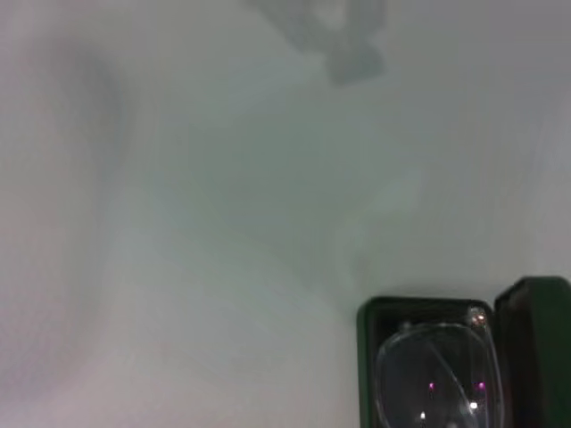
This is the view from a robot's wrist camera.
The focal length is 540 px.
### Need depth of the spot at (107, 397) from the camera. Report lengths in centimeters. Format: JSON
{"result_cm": 24.1}

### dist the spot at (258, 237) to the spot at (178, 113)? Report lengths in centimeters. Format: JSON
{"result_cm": 7.8}

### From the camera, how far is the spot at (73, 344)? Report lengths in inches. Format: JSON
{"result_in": 9.7}

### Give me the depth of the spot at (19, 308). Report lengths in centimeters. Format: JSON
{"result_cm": 24.7}

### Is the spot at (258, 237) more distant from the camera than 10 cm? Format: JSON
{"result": true}

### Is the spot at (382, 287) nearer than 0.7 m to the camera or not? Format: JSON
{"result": true}

